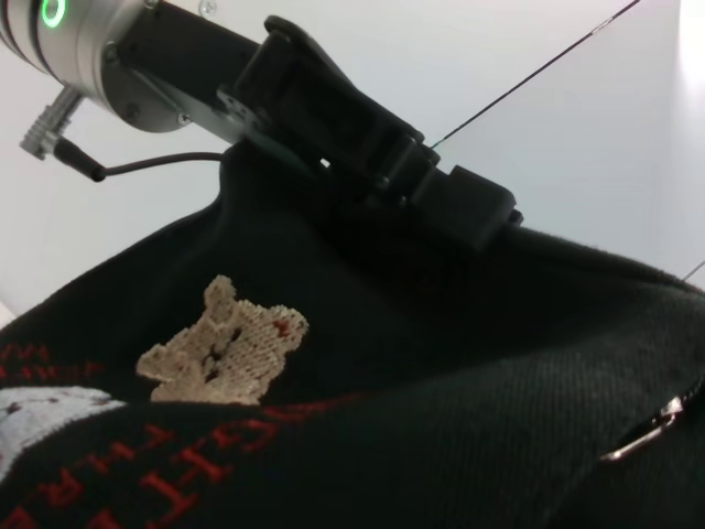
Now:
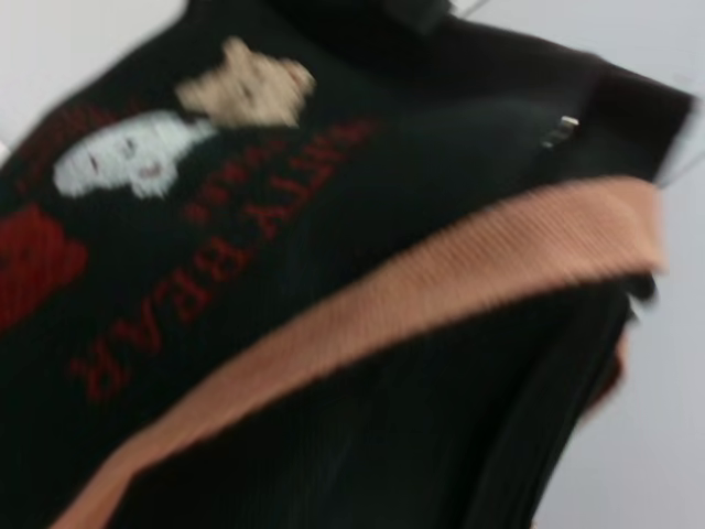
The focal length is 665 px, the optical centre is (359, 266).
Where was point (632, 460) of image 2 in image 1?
out of view
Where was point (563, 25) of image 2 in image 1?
[535, 174]
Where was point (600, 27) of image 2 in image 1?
[571, 176]
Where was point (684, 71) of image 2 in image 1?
[654, 221]
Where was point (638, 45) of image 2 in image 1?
[607, 196]
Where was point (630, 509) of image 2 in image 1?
out of view
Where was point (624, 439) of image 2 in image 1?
out of view
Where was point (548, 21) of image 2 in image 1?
[520, 170]
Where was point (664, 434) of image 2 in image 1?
out of view
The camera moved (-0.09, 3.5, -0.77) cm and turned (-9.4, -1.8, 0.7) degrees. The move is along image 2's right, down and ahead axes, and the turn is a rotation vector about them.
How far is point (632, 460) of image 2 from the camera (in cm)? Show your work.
In image 1: out of view, so can't triangulate
Estimated depth ≈ 48.6 cm
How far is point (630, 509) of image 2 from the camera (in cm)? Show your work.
In image 1: out of view, so can't triangulate
Estimated depth ≈ 46.9 cm
